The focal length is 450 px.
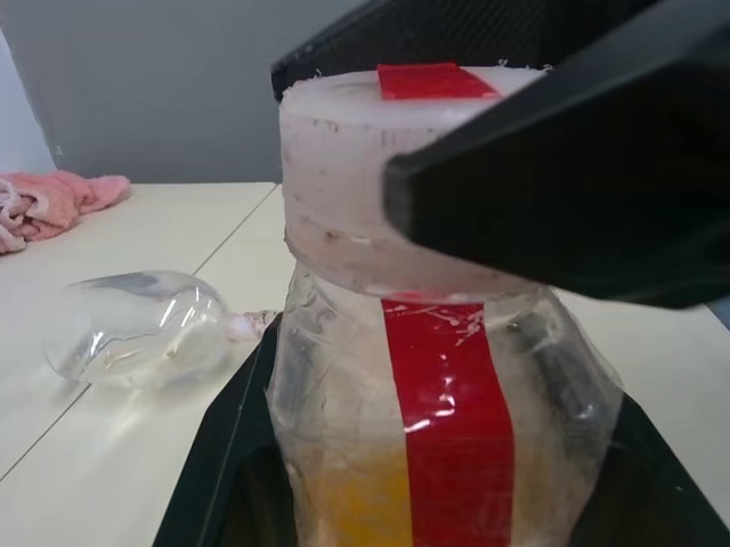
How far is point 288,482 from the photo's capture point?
0.06 metres

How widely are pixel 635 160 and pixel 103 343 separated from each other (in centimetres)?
28.9

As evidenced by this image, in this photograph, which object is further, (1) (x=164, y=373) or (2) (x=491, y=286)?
(1) (x=164, y=373)

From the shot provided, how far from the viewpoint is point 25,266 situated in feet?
1.46

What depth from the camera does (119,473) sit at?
0.717ft

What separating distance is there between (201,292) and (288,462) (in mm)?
230

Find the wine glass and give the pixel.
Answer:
(143, 328)

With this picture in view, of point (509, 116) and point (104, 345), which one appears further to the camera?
point (104, 345)

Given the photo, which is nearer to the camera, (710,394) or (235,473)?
(235,473)

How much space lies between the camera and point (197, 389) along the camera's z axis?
264 mm

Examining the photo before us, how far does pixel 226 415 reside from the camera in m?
0.06

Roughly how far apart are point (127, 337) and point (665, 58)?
0.28 meters

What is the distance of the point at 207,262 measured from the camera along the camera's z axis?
422 mm

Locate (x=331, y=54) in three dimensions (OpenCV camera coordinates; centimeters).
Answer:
(-0.6, -3.6, 7.3)

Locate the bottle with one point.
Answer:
(422, 377)

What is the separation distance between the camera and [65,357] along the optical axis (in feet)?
0.88

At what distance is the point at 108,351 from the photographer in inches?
10.38

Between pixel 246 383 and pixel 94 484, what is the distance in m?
0.20

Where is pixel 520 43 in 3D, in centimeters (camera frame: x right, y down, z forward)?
(2.5, -3.7, 7.2)
